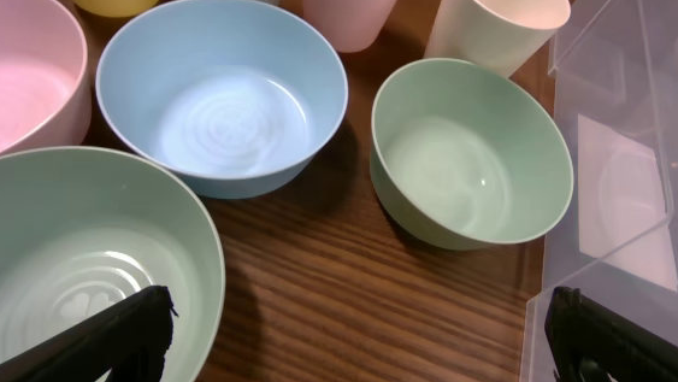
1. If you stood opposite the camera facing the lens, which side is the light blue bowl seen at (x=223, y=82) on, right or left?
right
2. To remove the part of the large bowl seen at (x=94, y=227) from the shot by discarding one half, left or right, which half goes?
left
